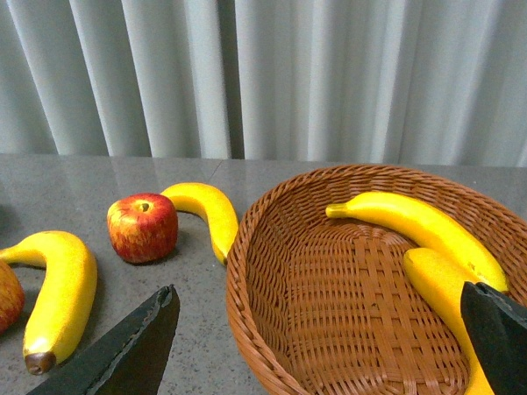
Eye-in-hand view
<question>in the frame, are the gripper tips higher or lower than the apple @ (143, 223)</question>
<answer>Lower</answer>
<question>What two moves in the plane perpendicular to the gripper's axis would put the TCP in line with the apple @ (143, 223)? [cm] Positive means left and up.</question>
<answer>[14, -11]</answer>
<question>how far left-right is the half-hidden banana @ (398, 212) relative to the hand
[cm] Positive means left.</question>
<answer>-12</answer>
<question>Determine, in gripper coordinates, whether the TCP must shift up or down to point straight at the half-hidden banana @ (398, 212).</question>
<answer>down</answer>
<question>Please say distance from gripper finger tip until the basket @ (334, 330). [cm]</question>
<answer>2</answer>
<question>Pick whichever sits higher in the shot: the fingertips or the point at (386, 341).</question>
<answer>The fingertips</answer>
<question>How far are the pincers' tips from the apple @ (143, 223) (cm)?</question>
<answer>28</answer>
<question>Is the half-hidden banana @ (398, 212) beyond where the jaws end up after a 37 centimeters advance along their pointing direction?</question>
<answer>No</answer>
